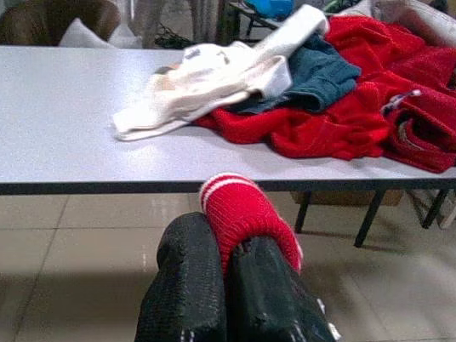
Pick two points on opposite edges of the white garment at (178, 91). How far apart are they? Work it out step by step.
True size ≈ 26.8 cm
Edges: (114, 115), (297, 48)
Size in pixels = √((297 − 114)² + (115 − 48)²) = 195 px
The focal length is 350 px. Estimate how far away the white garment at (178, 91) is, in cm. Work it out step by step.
Distance from the camera = focal length × true size ÷ size in pixels = 350 × 26.8 ÷ 195 = 48.1 cm
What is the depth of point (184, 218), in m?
0.084
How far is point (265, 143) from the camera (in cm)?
42.2
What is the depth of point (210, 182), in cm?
9.4
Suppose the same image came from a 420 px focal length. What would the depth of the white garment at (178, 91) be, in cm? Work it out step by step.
Distance from the camera = focal length × true size ÷ size in pixels = 420 × 26.8 ÷ 195 = 57.7 cm
